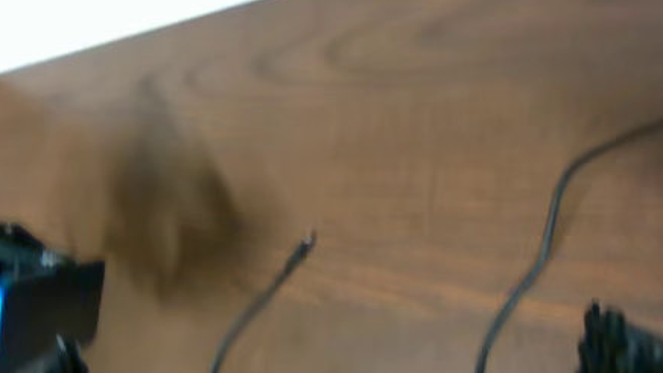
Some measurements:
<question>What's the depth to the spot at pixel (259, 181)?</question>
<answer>approximately 48.2 centimetres</answer>
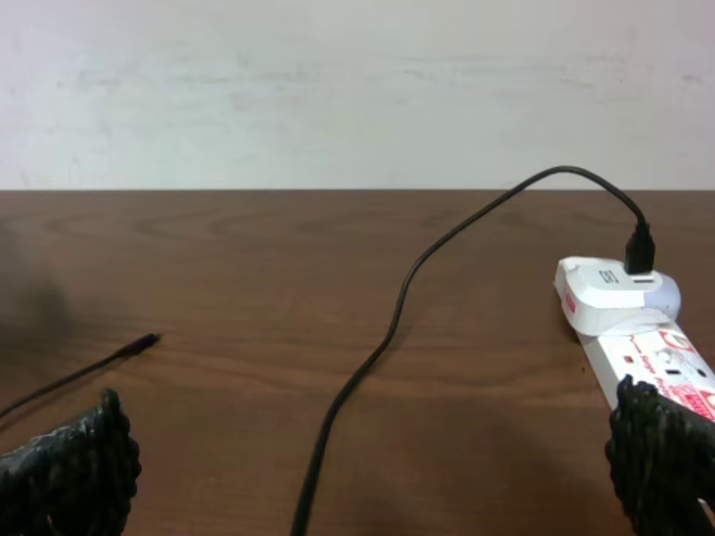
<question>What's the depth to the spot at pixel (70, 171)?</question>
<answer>approximately 64.6 centimetres</answer>
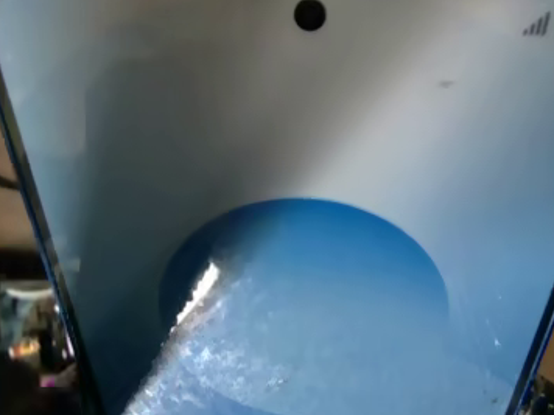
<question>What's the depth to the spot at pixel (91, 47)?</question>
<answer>approximately 6.2 centimetres</answer>
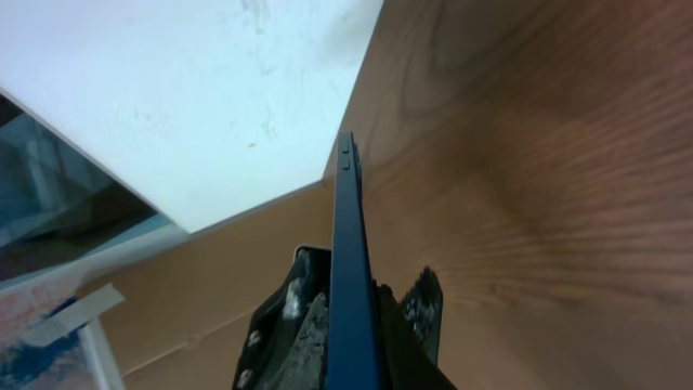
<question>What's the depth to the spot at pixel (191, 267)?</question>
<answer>approximately 84.9 centimetres</answer>
